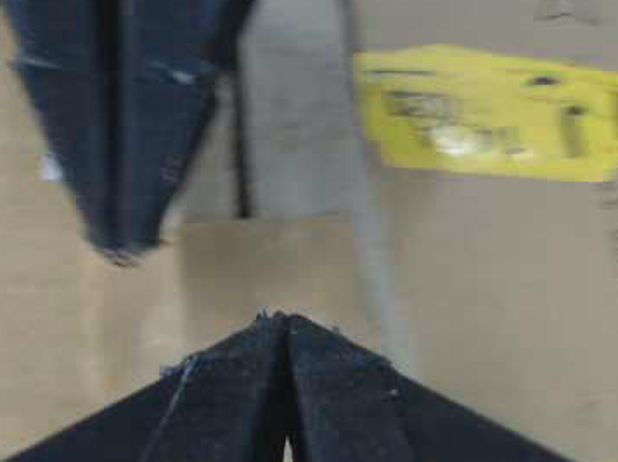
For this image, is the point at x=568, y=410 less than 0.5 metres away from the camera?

Yes.

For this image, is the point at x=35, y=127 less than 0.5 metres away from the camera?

Yes.

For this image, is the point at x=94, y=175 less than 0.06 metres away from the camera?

No.

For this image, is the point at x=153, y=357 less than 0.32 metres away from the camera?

Yes.

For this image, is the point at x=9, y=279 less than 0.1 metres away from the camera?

No.

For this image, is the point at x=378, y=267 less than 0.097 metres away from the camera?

No.

